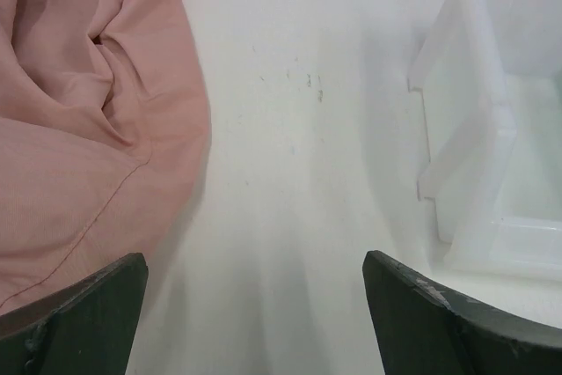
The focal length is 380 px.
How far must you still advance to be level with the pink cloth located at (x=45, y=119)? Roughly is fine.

Around 8 centimetres

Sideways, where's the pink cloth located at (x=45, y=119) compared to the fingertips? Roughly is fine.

Left: 11 centimetres

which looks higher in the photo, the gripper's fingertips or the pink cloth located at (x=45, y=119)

The pink cloth located at (x=45, y=119)

